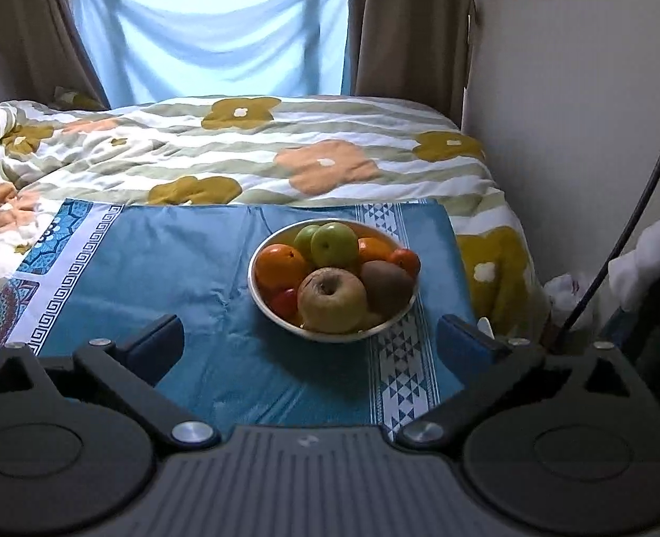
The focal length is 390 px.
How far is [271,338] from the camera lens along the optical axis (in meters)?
0.43

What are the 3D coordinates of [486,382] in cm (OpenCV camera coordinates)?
(3.4, 2.5, 7.8)

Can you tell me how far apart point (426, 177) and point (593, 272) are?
1.711 feet

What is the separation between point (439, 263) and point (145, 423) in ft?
1.61

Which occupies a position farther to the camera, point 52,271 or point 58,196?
point 58,196

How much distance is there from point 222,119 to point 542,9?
114.0cm

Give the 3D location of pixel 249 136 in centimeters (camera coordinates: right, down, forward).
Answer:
(-25.7, -42.3, 120.1)

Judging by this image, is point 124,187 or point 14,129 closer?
point 124,187

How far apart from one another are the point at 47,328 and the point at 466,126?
162.8 centimetres

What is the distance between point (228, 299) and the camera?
46.8 centimetres

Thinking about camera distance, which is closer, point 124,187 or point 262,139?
point 124,187

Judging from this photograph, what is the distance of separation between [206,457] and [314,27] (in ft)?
5.98

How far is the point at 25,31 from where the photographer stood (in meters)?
1.18

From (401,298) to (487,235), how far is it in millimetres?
510

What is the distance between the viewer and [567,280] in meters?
0.87

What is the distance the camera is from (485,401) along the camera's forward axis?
0.232ft

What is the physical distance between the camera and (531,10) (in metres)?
0.89

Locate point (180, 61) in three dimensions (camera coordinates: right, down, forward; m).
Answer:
(-0.691, -0.948, 1.547)

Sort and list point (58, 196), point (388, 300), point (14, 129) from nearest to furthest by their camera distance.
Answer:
point (388, 300)
point (58, 196)
point (14, 129)

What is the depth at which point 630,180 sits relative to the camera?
663mm

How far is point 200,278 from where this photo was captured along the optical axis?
495 millimetres

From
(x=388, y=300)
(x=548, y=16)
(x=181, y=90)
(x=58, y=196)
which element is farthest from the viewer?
(x=181, y=90)

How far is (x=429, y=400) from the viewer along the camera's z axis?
379 mm
